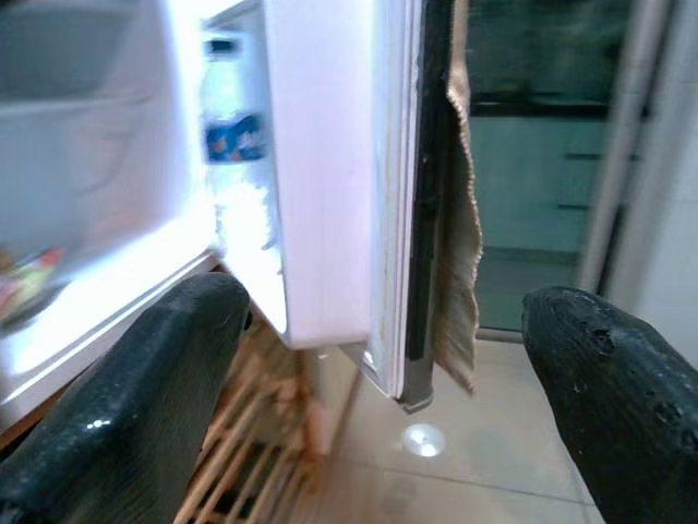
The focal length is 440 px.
pixel of the bottle:
[233, 121]
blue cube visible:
NO
measured depth of point [375, 374]:
334 mm
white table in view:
NO
